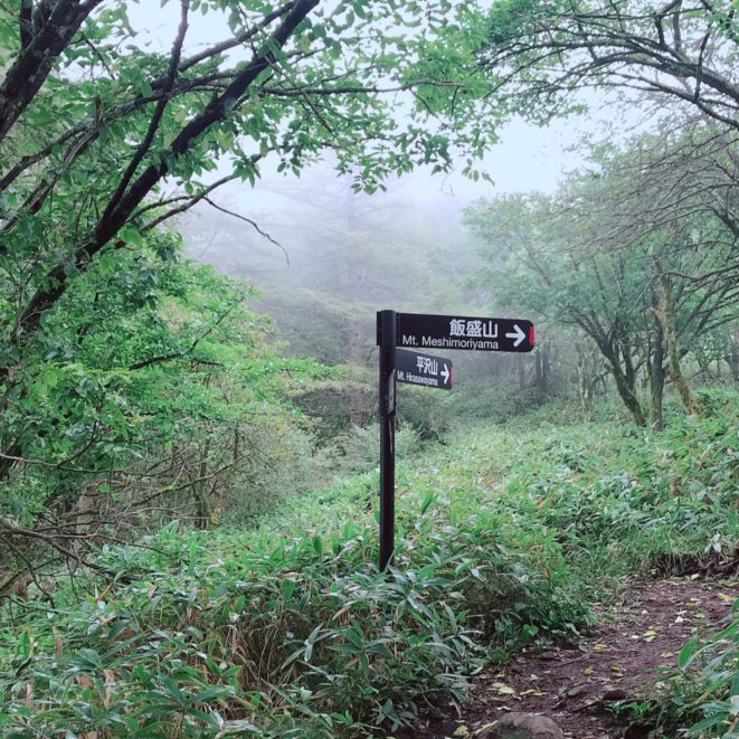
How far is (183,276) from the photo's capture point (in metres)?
8.38

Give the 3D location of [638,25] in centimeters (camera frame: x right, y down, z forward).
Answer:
(283, -361, 803)

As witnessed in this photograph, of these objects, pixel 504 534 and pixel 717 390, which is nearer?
pixel 504 534

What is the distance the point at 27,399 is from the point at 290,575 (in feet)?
5.25

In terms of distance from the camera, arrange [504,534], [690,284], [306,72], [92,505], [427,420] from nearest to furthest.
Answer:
[306,72]
[504,534]
[92,505]
[690,284]
[427,420]

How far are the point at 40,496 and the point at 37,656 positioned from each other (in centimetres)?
366

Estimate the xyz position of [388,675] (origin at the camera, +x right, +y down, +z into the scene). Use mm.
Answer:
(93, 1463, 3624)

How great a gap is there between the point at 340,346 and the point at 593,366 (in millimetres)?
10561

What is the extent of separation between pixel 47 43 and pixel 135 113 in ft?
1.31

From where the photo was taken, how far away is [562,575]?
4924mm

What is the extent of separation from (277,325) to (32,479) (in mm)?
24150

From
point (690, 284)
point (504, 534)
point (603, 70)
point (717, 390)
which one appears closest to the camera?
point (504, 534)

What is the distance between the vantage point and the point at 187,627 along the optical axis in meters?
3.57

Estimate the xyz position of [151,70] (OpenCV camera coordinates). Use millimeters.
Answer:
(-823, -1132, 3009)

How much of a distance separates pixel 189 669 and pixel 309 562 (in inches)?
53.4

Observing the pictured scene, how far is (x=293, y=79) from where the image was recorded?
3029mm

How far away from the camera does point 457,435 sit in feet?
72.9

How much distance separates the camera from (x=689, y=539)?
19.0 feet

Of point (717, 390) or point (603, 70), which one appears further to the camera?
point (717, 390)

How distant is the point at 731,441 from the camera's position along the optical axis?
24.9ft

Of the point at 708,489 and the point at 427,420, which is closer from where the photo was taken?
the point at 708,489

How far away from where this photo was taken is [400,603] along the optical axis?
3.93 m

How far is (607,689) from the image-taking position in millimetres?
3543
